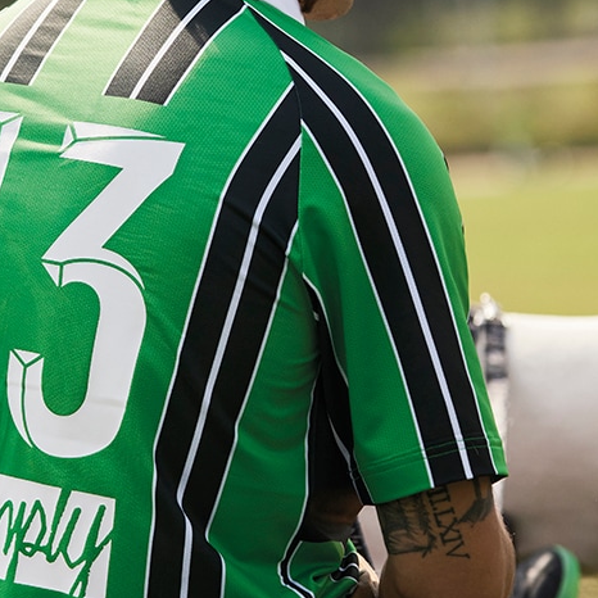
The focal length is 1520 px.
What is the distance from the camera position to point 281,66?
1569 millimetres

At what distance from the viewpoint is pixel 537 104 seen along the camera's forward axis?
3635 cm

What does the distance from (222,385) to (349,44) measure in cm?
4698

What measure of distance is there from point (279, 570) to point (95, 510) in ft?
0.74

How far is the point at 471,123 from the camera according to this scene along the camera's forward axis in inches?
1373

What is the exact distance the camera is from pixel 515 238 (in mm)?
15879

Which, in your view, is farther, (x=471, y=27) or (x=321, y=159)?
(x=471, y=27)

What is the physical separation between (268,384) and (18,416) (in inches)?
10.1

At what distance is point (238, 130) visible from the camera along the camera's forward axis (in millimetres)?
1532

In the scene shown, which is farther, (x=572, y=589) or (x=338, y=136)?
(x=572, y=589)

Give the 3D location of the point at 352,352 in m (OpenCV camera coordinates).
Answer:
(0.05, 0.05, 1.55)

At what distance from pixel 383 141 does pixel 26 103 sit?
1.26ft

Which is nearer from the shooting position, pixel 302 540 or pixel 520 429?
pixel 302 540

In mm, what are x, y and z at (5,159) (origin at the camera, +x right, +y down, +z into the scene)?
(-310, -147, 1586)

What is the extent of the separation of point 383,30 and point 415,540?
48281 mm

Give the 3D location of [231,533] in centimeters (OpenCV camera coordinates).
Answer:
(-7, 24, 157)

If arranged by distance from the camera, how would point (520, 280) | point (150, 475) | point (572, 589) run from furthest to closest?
1. point (520, 280)
2. point (572, 589)
3. point (150, 475)

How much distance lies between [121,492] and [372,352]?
0.29 metres

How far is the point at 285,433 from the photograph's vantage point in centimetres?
158

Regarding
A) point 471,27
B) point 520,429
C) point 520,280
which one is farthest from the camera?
point 471,27

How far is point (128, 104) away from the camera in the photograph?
1556 mm

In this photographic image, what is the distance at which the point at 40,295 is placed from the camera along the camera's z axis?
5.02ft

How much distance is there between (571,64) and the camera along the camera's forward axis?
4979 cm
